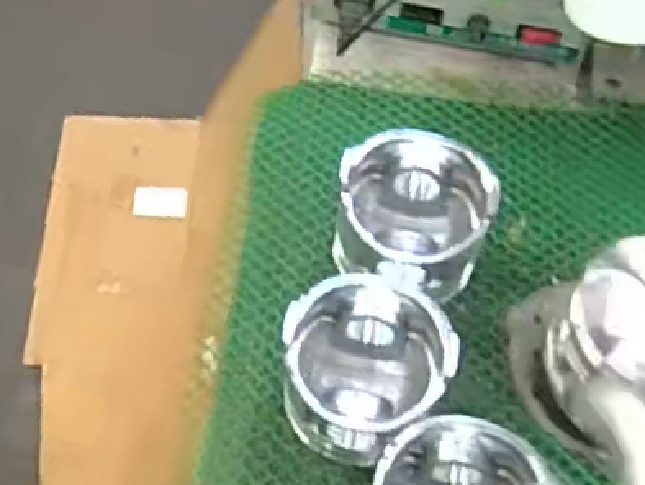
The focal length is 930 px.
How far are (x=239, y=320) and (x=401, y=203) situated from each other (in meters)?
0.129

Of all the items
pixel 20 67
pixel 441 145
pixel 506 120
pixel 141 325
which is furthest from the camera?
pixel 20 67

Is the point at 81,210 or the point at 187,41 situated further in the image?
the point at 187,41

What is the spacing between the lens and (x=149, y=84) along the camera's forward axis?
2.286 metres

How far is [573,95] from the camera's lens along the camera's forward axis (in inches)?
27.75

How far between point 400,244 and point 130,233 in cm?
104.3

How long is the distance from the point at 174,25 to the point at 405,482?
6.392 ft

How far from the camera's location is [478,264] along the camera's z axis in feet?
2.039

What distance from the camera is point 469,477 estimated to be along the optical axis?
50.6cm

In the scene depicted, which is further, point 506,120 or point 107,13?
point 107,13

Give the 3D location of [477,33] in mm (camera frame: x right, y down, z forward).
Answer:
(116, -156, 710)

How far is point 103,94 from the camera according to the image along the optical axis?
2.219 meters

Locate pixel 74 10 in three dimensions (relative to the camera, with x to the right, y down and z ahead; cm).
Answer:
(-58.2, -54.3, 217.6)

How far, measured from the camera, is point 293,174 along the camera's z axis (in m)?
0.656

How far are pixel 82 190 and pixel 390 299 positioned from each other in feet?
3.648

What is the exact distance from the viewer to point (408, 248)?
552 millimetres

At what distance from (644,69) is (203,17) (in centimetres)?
175.7

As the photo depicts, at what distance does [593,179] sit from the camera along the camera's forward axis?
0.670m

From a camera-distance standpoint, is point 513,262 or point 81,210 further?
point 81,210

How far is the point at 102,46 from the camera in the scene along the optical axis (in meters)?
2.227

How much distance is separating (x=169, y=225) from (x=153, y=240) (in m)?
0.036

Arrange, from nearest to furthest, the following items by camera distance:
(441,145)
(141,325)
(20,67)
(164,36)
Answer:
(441,145) → (141,325) → (20,67) → (164,36)

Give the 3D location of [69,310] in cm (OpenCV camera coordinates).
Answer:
(-40.3, 10.8, 146.9)
